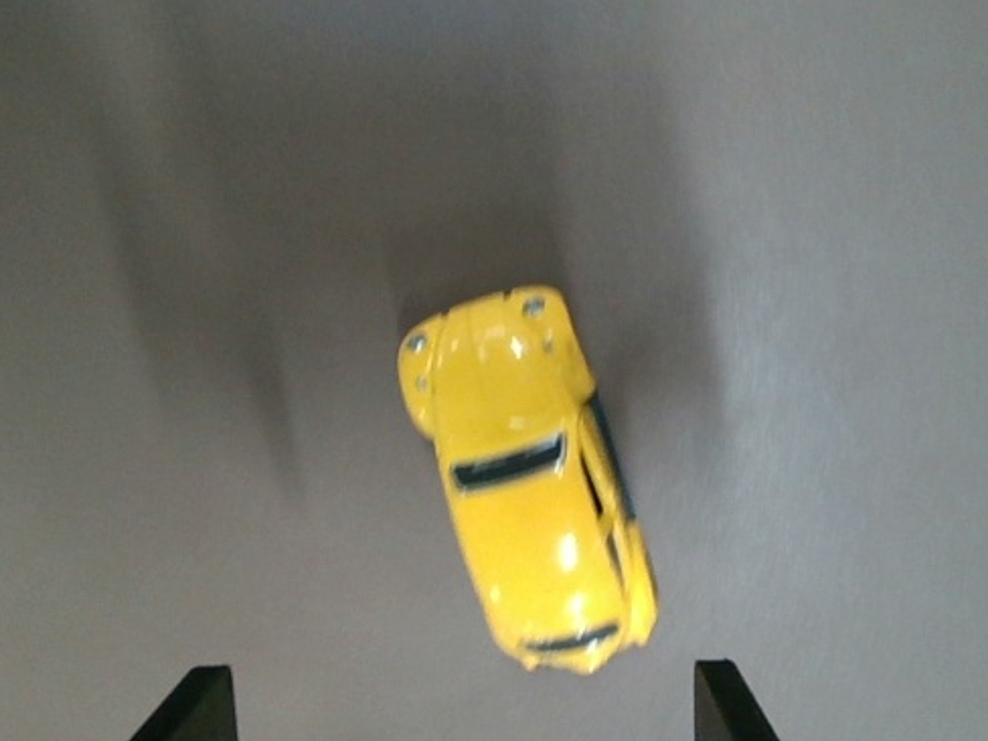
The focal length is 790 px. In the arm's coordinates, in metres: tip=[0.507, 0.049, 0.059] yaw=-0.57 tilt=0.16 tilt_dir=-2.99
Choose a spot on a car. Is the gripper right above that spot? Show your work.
Car: at (525, 480)
Going straight down, the gripper lands at: (489, 601)
Error right in the picture ≈ 0.010 m
Error up in the picture ≈ 0.033 m
Picture right, in the arm's axes = (cos(yaw), sin(yaw)) = (cos(-0.57), sin(-0.57)) = (0.842, -0.540)
Picture up, in the arm's axes = (-sin(yaw), cos(yaw)) = (0.540, 0.842)
Move = error right × picture right + error up × picture up = 0.010 × (0.842, -0.540) + 0.033 × (0.540, 0.842) = (0.026, 0.022) m
Target = tip + move = (0.507, 0.049) + (0.026, 0.022) = (0.533, 0.071) m
Distance to move = √(0.026² + 0.022²) = 0.034 m
Lined up (within 0.02 m)? 0.034 ≥ 0.02, so no
